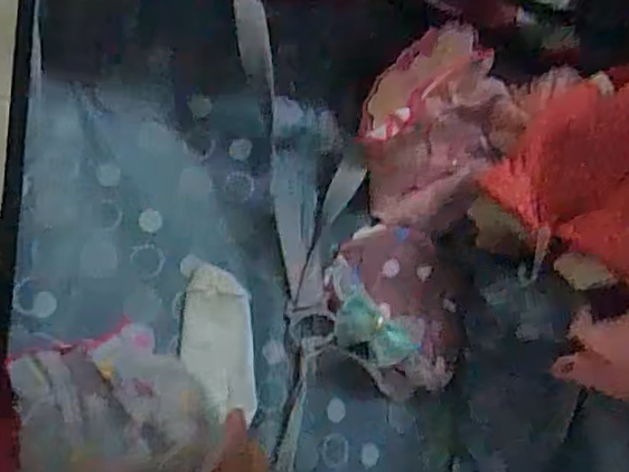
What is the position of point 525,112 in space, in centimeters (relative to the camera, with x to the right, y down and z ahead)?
(16.2, -9.5, 51.6)

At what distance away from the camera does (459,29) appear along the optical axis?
502mm

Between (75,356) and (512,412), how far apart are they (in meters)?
0.34

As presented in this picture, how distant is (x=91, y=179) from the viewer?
1.524 ft

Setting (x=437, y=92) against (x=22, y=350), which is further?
(x=437, y=92)

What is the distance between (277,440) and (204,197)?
0.18 meters

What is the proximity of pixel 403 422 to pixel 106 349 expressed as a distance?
25.2 cm

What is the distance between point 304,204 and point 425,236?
10.6 centimetres

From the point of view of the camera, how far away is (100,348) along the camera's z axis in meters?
0.42

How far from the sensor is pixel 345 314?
1.670 ft

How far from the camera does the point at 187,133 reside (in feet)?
1.65

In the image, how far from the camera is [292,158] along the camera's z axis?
0.52 meters

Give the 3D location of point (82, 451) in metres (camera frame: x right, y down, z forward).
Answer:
(-0.135, 0.126, 0.392)

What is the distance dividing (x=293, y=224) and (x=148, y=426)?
189 mm

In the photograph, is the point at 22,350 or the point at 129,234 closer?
the point at 22,350

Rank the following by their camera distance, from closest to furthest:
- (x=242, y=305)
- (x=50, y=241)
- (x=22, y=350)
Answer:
(x=22, y=350)
(x=50, y=241)
(x=242, y=305)

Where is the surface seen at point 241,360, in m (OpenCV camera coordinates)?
(-0.052, 0.089, 0.478)

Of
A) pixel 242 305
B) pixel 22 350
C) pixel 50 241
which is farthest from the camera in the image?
pixel 242 305

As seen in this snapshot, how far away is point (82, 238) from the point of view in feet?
1.52

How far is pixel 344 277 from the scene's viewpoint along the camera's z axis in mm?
518

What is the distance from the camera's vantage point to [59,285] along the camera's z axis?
0.45m

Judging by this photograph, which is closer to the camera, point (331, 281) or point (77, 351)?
point (77, 351)
